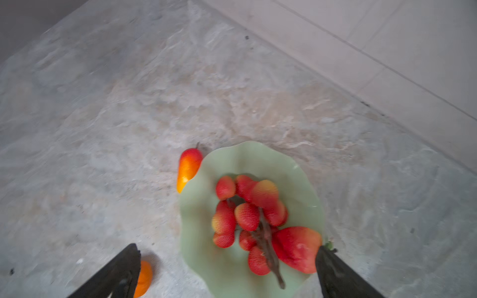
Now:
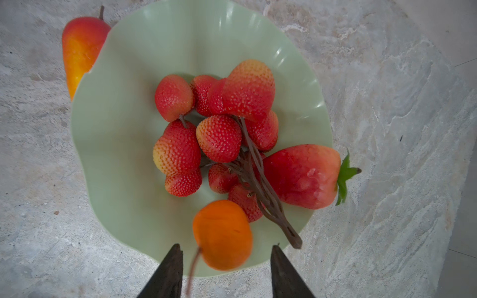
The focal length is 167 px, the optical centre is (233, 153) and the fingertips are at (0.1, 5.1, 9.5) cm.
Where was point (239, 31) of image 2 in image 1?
[264, 156]
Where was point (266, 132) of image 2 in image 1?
[275, 216]
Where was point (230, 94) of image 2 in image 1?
[253, 197]
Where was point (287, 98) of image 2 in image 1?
[295, 193]
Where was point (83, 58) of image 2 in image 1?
[188, 169]
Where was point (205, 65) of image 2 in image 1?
[244, 169]
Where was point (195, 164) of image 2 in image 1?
[232, 229]
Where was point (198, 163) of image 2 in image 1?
[234, 228]
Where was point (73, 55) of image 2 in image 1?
[183, 167]
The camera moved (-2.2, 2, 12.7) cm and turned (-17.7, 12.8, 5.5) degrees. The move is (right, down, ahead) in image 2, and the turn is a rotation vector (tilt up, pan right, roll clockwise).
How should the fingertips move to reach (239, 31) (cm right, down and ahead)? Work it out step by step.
Match in image 1: (264, 156)
Lens distortion: small, but non-square pixels can throw off triangulation
Estimated depth ~ 16.6 cm
Right of the camera ~ 0.6 cm
Down from the camera ~ -11.3 cm
Offset = (right, down, depth) - fingertips = (0.6, -11.3, 16.6) - (0.1, 5.1, 9.5) = (0.5, -16.4, 7.1) cm
If I closed now, would that point be between the fingertips? no
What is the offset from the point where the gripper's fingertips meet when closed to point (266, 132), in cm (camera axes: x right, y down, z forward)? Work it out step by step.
Match in image 1: (275, 216)
Lens distortion: small
Without the rotation = (275, 216) rotated by (17.7, -12.8, -5.5) degrees = (238, 158)
Parallax in x = 238 - 266 = -28 px
Pixels from centre = 238 - 233 = 5 px
Depth = (focal length * move right - pixels from centre * move ahead) / parallax = (167 * (-2.2) - 5 * 12.7) / (-28) = (-367.4 - 63.5) / (-28) = -430.9 / (-28) = 15.4 cm
Right of the camera = (x - centre x) * depth / focal length = (266 - 233) * 15.4 / 167 = 3.0 cm
Down from the camera = (y - centre y) * depth / focal length = (132 - 153) * 15.4 / 167 = -1.9 cm
Offset = (right, down, depth) - fingertips = (3.0, -1.9, 15.4) - (0.1, 5.1, 9.5) = (2.9, -7.0, 5.9) cm
If I closed now, would that point be between the fingertips? no
